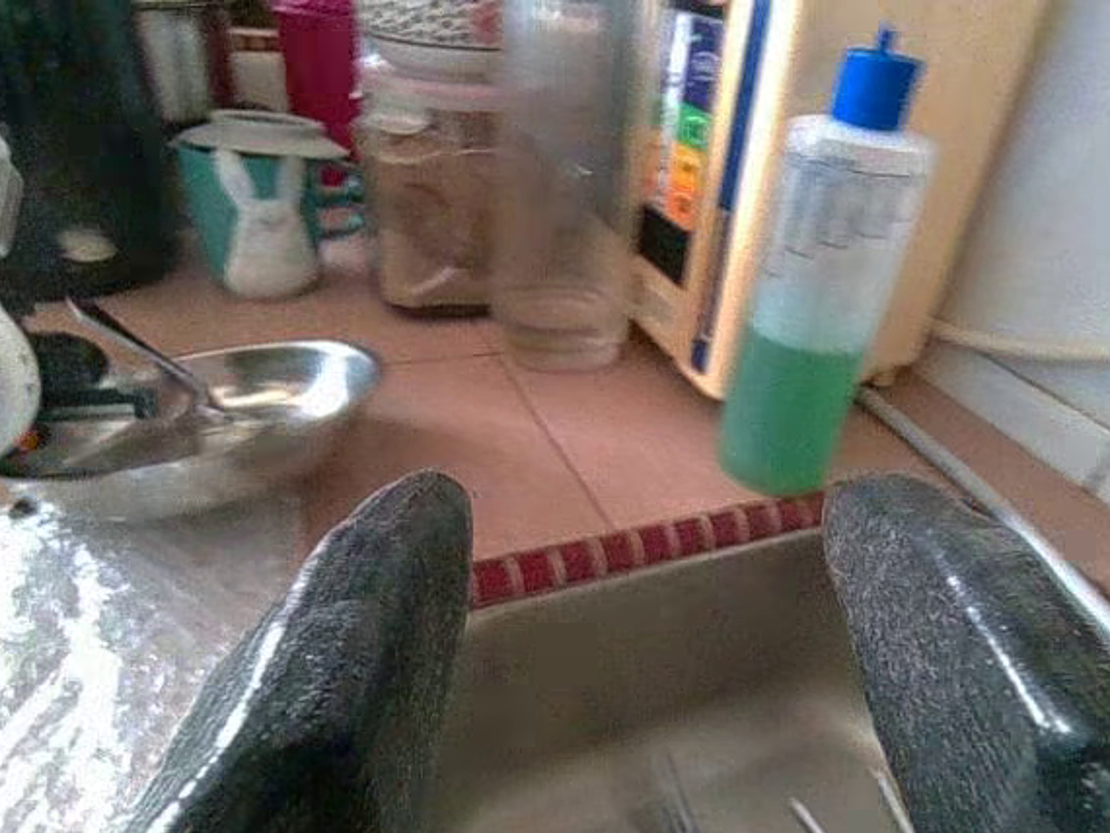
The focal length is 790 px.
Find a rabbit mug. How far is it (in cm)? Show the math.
Position in the image: (258, 205)
Edge pixels: (260, 299), (272, 155)
Span in the image = √((272 - 260)² + (299 - 155)²) = 144 px
Physical span ≈ 9.3 cm
Depth = focal length × physical span / span in the image = 790 × 9.3 / 144 = 51.0 cm
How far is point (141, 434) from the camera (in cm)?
35.1
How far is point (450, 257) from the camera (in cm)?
49.5
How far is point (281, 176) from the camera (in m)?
0.47
